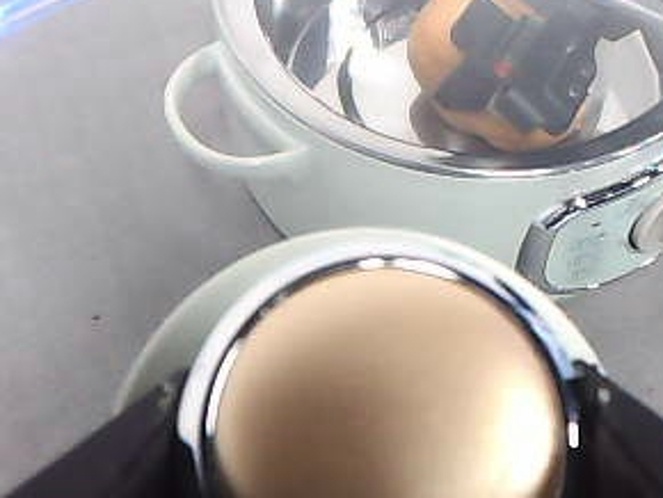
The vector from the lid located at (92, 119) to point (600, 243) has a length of 27.2 cm.
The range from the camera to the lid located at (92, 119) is 53.9 cm.
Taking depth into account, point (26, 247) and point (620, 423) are 43.9 cm apart.
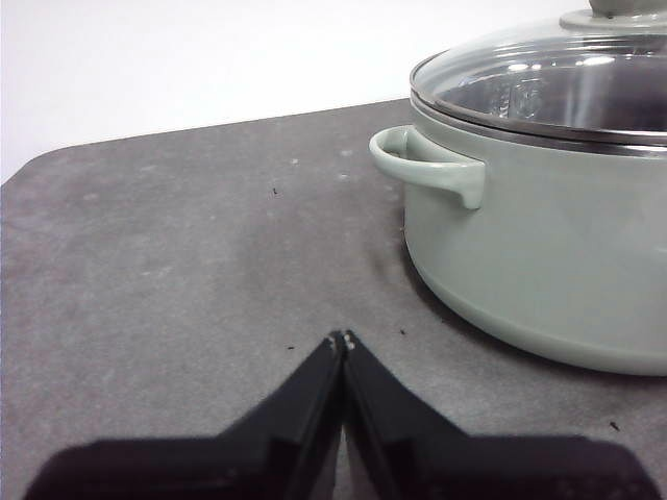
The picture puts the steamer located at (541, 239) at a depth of 22.0 cm.
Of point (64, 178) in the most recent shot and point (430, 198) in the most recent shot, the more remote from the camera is point (64, 178) in the most recent shot.
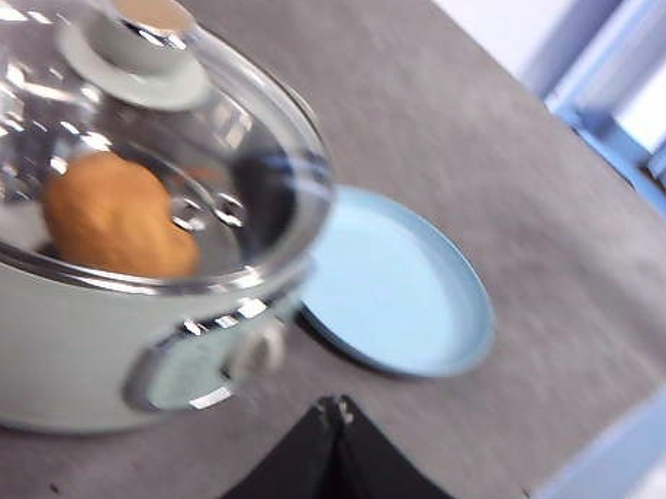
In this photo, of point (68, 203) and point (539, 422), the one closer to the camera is point (68, 203).
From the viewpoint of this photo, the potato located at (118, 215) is 33.4 cm away.
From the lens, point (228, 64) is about 43.0 cm away.
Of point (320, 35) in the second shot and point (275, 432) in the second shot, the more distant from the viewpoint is point (320, 35) in the second shot.
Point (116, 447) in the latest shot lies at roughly 35.9 cm from the camera.
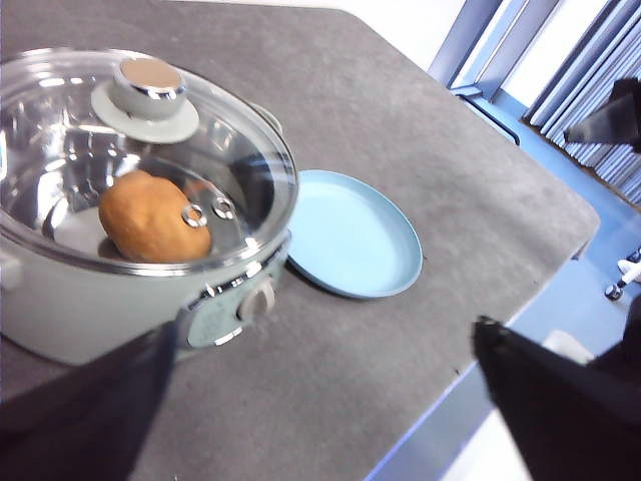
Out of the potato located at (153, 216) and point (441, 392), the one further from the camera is point (441, 392).
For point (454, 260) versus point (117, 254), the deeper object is point (454, 260).
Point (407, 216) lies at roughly 64.9 cm from the camera.
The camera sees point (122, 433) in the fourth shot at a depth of 10.3 cm.
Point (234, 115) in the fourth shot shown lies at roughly 42.3 cm from the camera.
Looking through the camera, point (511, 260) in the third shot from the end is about 23.6 cm away.
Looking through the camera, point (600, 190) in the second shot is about 19.6 cm away.
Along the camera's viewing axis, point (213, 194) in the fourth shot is 44.9 cm out.
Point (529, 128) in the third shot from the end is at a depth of 20.5 cm.
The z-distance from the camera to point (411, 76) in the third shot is 91.0 cm.
